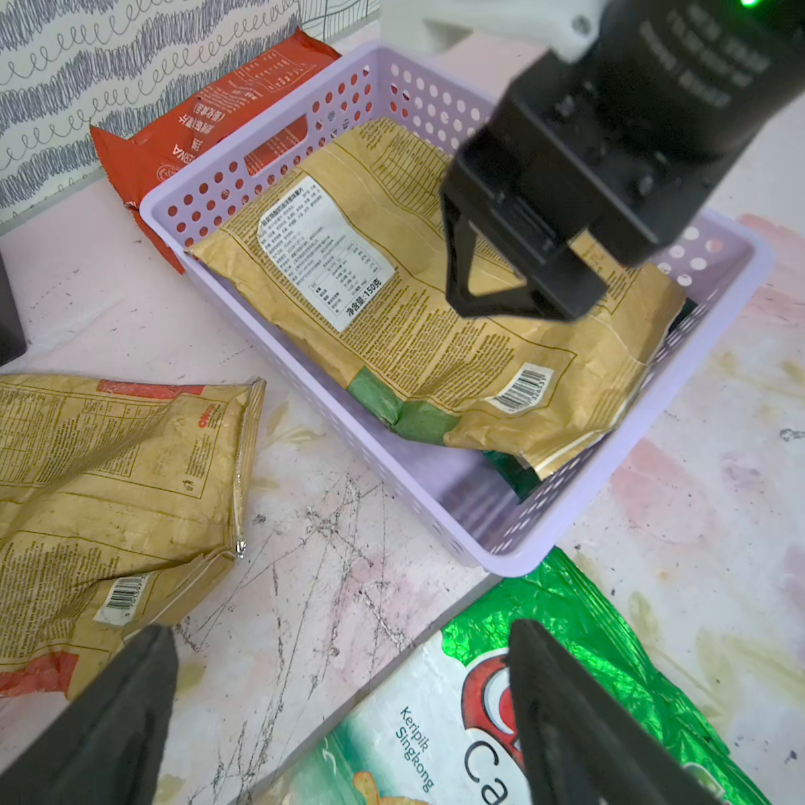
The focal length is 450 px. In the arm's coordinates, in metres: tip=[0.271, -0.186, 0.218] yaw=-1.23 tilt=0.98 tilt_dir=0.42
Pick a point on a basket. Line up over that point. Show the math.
Basket: pixel (400, 90)
Spot straight below the gripper: (384, 654)
Offset right in the picture ≈ 0.037 m
Offset up in the picture ≈ 0.409 m
Picture right, in the arm's axes = (cos(yaw), sin(yaw)) = (cos(-1.23), sin(-1.23)) = (0.334, -0.942)
Picture up, in the arm's axes = (-sin(yaw), cos(yaw)) = (0.942, 0.334)
Move = offset right * picture right + offset up * picture up = 0.037 * (0.334, -0.942) + 0.409 * (0.942, 0.334) = (0.398, 0.102) m
Goal = tip + move = (0.271, -0.186) + (0.398, 0.102) = (0.669, -0.084) m
Length of the move = sqrt(0.398^2 + 0.102^2) = 0.411 m
Lined up to begin with (within 0.02 m)? 0.411 >= 0.02, so no
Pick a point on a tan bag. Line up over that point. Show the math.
Tan bag: pixel (47, 524)
Spot straight below the gripper: (384, 654)
Offset right in the picture ≈ -0.202 m
Offset up in the picture ≈ 0.066 m
Picture right, in the arm's axes = (cos(yaw), sin(yaw)) = (cos(-1.23), sin(-1.23)) = (0.334, -0.942)
Picture up, in the arm's axes = (-sin(yaw), cos(yaw)) = (0.942, 0.334)
Move = offset right * picture right + offset up * picture up = -0.202 * (0.334, -0.942) + 0.066 * (0.942, 0.334) = (-0.005, 0.212) m
Goal = tip + move = (0.271, -0.186) + (-0.005, 0.212) = (0.266, 0.026) m
Length of the move = sqrt((-0.005)^2 + 0.212^2) = 0.212 m
Lined up to begin with (within 0.02 m)? 0.212 >= 0.02, so no
